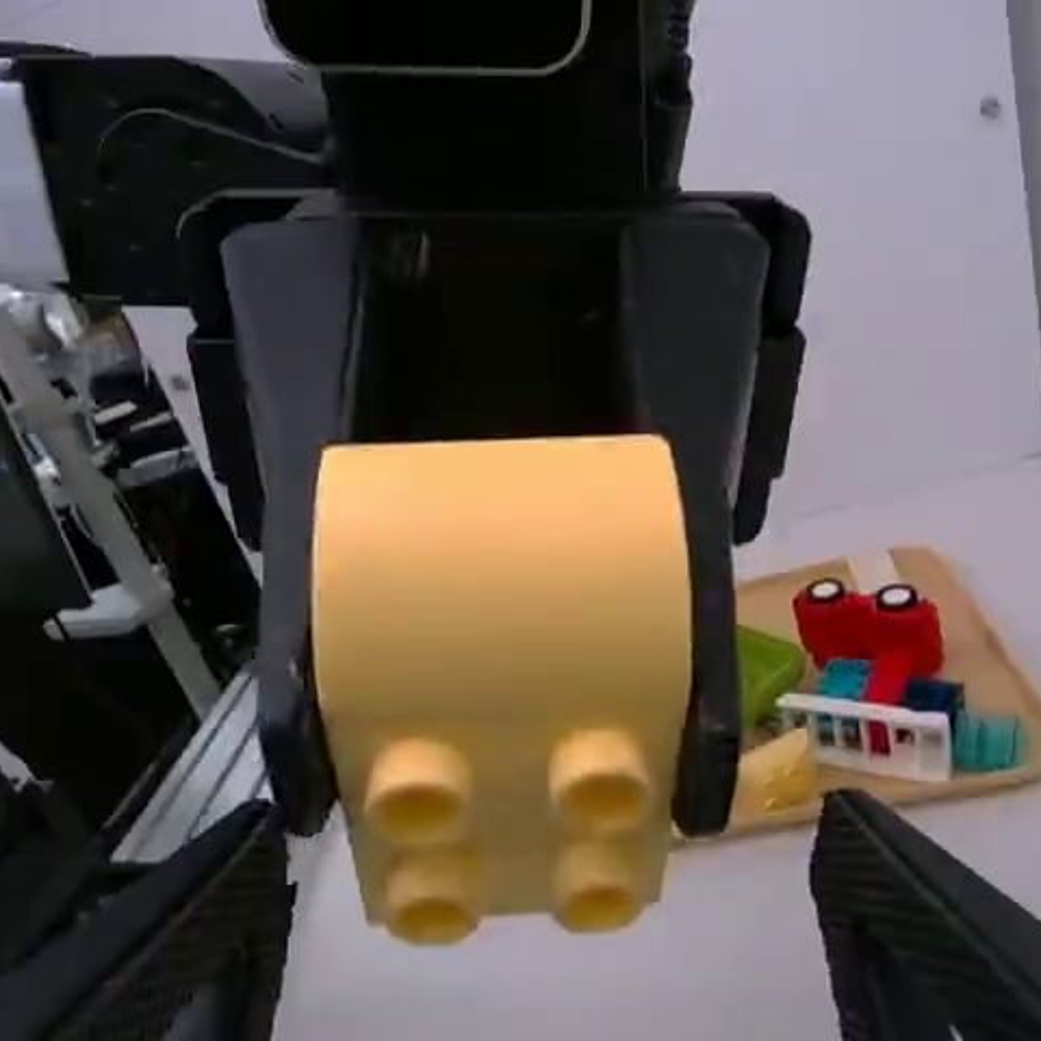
With only the camera's flash as light, would the green block near (764, 671) receive less flash light than the curved yellow brick near (506, 573)?
yes

Is it true that the green block near (764, 671) is closer to the camera than the curved yellow brick near (506, 573)?
no

Would turning the camera right swing it away from or toward the green block near (764, 671)?
toward

Imagine a barrier running down the right edge of the frame. Which would be nearer to it sideways, the green block near (764, 671) or the curved yellow brick near (506, 573)?
the green block

